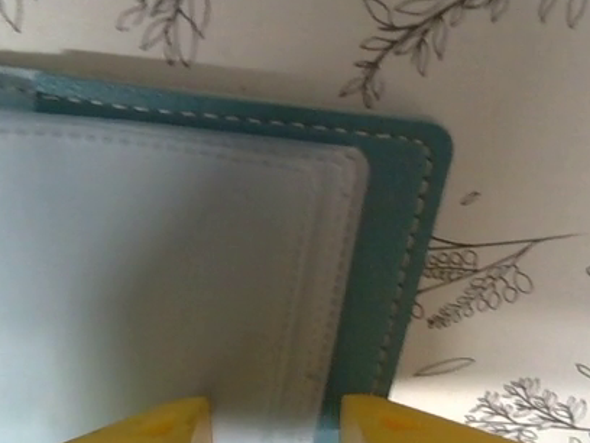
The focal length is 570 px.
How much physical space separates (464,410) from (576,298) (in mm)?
29

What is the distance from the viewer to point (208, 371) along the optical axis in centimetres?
9.9

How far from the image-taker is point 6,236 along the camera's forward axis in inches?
3.31

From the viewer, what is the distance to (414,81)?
8.2 cm

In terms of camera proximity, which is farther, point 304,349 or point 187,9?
point 304,349

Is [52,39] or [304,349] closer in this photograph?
[52,39]

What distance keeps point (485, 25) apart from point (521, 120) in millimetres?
16

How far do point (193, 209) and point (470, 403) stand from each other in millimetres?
65

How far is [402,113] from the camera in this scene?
8.4 cm

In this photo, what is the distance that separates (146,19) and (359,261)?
1.94 inches

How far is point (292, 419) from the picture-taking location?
0.345 feet

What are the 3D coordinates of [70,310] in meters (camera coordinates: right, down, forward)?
(-0.037, 0.015, 0.091)

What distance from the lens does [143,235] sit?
88mm

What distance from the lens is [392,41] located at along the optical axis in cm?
7.9

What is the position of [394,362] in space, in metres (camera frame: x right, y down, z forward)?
(0.017, 0.025, 0.101)

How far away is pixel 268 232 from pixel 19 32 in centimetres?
4.6

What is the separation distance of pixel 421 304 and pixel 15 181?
2.68 inches

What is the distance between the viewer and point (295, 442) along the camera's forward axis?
0.354 feet

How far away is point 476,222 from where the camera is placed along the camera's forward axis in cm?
9.3

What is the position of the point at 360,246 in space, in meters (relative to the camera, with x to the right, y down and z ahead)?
(0.011, 0.004, 0.093)
